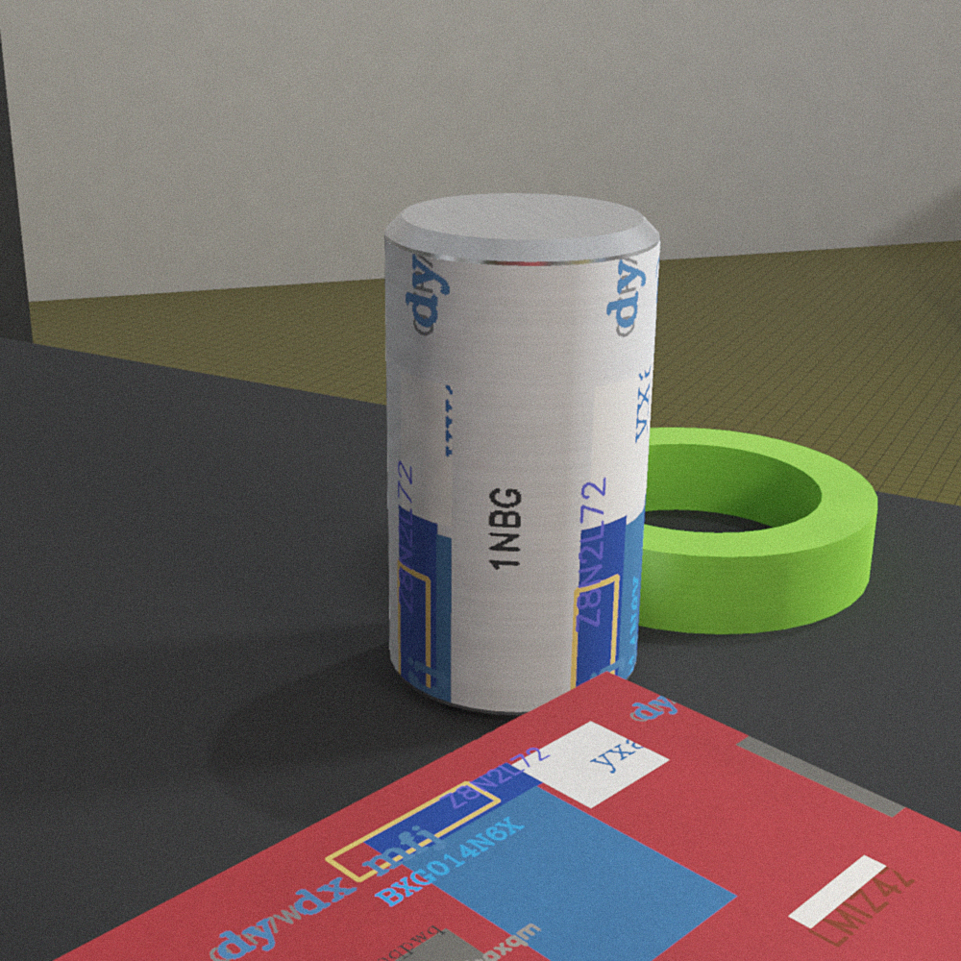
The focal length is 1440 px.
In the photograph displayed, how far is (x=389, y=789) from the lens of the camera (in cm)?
16.2

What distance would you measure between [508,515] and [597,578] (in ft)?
0.10

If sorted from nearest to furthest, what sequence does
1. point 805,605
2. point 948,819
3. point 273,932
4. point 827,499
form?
1. point 273,932
2. point 948,819
3. point 805,605
4. point 827,499

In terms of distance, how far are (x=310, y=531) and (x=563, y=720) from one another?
304 mm

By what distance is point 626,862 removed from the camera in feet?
0.49

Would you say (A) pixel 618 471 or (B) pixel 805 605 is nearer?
(A) pixel 618 471

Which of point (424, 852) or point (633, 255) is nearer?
point (424, 852)

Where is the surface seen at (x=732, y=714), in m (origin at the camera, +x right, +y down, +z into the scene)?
(0.064, 0.060, 0.366)

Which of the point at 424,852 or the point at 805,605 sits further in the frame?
the point at 805,605

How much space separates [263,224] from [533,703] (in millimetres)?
3148

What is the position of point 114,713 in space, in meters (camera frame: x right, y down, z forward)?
(-0.092, 0.059, 0.363)

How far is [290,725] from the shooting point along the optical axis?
1.178 feet

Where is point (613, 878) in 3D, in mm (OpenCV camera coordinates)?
(14, 41, 147)

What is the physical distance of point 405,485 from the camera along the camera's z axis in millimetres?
351

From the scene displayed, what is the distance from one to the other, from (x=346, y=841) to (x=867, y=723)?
9.44 inches

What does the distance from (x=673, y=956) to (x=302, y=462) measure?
1.339 feet

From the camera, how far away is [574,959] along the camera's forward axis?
0.14 m

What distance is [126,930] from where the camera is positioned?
0.455ft

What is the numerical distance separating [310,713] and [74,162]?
3.07 meters

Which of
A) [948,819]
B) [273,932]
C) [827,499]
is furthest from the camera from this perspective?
[827,499]

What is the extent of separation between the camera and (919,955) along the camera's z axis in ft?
0.45

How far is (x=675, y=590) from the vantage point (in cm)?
40.5

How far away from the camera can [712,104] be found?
3.65m
